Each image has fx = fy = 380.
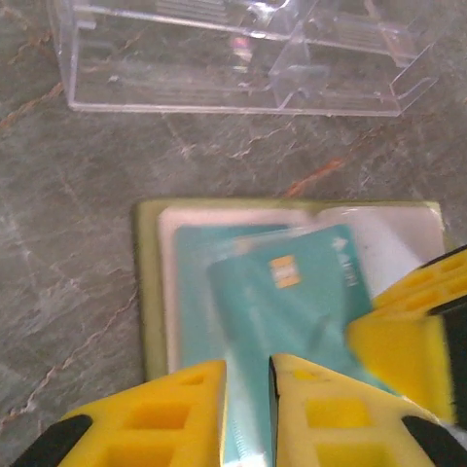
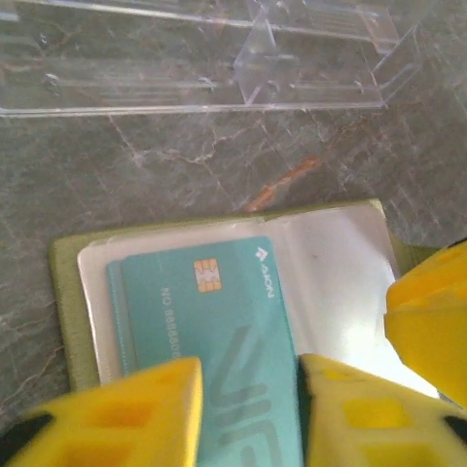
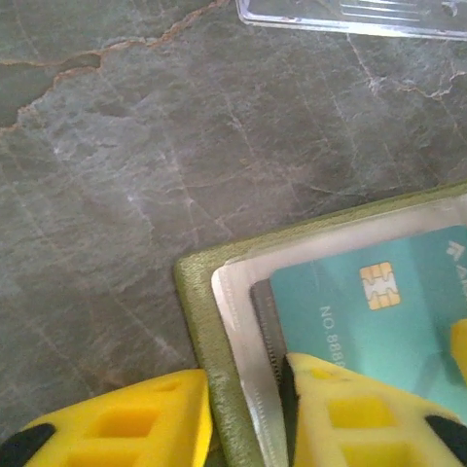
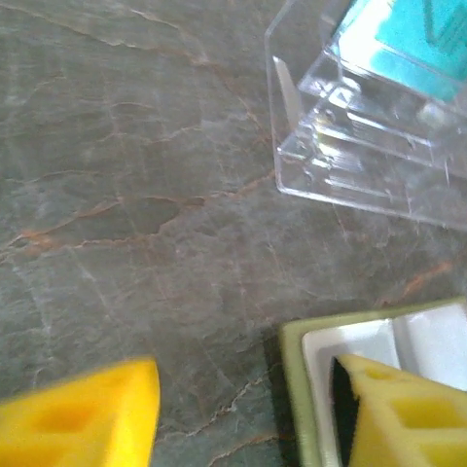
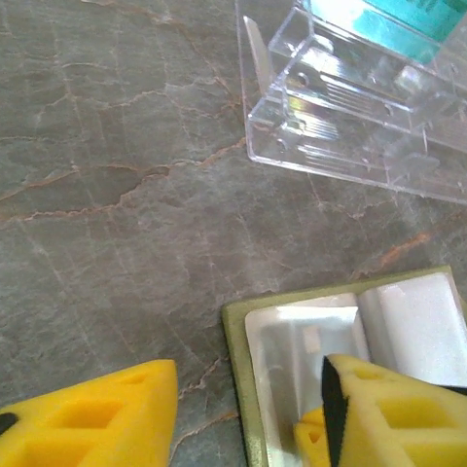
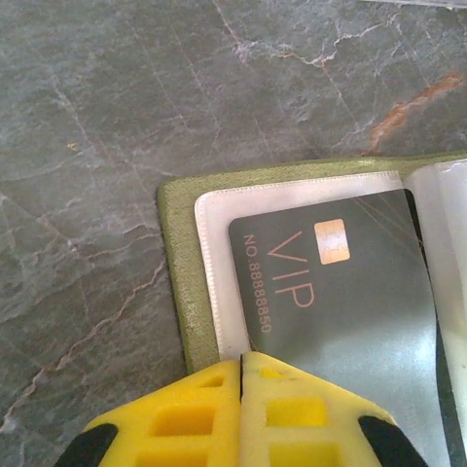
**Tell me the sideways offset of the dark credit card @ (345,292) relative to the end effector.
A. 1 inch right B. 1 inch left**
A

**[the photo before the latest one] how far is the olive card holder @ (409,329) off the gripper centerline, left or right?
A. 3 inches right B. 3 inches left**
A

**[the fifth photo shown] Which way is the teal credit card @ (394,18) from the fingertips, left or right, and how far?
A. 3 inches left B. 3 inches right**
B

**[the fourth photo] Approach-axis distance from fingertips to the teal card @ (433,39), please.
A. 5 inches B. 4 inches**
A

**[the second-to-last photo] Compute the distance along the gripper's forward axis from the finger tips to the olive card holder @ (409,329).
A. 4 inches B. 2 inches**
A

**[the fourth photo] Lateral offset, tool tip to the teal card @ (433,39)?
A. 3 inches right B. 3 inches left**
A

